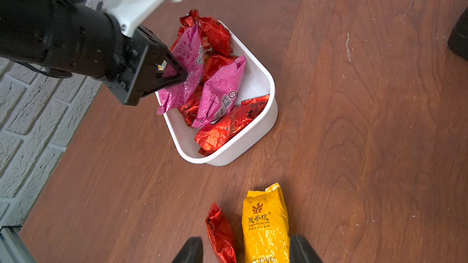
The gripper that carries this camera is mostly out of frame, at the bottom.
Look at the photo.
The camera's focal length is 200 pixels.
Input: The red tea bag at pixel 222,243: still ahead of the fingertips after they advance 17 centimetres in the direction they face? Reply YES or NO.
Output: NO
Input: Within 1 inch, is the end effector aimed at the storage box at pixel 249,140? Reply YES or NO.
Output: NO
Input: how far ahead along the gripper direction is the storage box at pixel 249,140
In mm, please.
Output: About 185 millimetres
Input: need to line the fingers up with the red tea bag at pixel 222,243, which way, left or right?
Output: Left
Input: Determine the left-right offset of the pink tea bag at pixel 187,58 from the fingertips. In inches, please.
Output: Left 3.7 inches
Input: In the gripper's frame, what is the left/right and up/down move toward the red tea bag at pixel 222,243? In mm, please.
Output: Left 31 millimetres, down 120 millimetres
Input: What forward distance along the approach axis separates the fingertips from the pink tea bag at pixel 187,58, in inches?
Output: About 10.1 inches
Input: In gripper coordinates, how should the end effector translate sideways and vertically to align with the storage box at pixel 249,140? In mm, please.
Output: Left 1 millimetre; down 44 millimetres
